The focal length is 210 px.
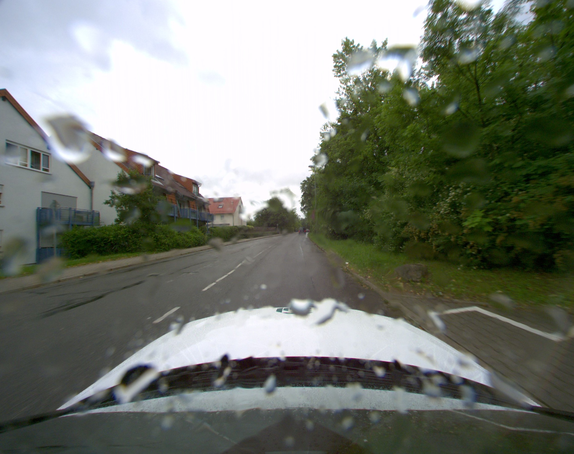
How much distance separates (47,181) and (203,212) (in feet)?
57.7

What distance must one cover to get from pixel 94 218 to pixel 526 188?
22.3 meters

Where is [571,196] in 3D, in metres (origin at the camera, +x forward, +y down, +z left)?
(3.58, -0.48, -4.68)

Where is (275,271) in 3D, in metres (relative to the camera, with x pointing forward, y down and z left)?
(7.62, 1.60, 0.56)

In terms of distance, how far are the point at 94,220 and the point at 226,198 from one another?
1468 inches

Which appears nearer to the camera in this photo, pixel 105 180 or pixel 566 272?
pixel 566 272

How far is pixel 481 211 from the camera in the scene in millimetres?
5177

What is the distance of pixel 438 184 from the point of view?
244 inches

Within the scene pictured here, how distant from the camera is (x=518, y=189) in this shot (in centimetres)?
476

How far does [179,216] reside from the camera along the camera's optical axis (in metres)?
24.6

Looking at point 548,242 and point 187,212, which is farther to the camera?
point 187,212

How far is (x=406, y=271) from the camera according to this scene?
547 centimetres

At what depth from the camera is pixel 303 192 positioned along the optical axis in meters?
52.7

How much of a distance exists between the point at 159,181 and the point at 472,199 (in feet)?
84.6

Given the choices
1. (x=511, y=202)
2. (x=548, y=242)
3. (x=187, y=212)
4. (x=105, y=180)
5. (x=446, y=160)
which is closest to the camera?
(x=548, y=242)

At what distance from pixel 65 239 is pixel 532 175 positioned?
21.8m

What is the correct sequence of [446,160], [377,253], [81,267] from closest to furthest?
[446,160]
[377,253]
[81,267]

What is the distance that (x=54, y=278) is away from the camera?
24.9ft

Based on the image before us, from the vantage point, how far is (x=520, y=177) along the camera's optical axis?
4731 mm

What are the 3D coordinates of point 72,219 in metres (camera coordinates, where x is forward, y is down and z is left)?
(15.76, -0.45, 16.05)

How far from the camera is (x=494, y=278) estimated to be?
4608mm

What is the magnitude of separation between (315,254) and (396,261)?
537 centimetres
